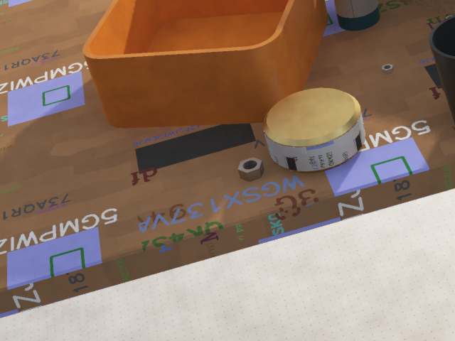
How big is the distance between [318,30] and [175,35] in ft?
0.547

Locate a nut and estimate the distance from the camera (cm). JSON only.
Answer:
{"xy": [251, 169], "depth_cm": 96.2}

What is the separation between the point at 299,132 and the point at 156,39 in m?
0.312

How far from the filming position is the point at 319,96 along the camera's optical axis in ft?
3.225

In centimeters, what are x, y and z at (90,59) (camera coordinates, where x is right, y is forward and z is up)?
(-12.7, 104.4, 10.3)

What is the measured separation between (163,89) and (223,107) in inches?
2.30

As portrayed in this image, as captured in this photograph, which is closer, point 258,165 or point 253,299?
point 258,165

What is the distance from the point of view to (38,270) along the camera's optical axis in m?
0.934

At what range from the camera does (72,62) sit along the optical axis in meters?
1.213

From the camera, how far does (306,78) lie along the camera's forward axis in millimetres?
1076

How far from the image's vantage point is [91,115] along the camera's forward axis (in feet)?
3.657

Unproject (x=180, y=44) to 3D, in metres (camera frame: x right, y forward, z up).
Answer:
(-0.049, 1.183, 0.132)

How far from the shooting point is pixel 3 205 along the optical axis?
40.25 inches

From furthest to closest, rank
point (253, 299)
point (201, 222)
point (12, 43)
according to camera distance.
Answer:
point (253, 299) > point (12, 43) > point (201, 222)

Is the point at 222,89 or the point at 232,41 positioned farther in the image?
the point at 232,41

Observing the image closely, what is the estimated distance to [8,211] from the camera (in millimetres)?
1013

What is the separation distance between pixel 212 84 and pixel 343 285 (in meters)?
0.795

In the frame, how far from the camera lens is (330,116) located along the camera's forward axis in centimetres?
95.4
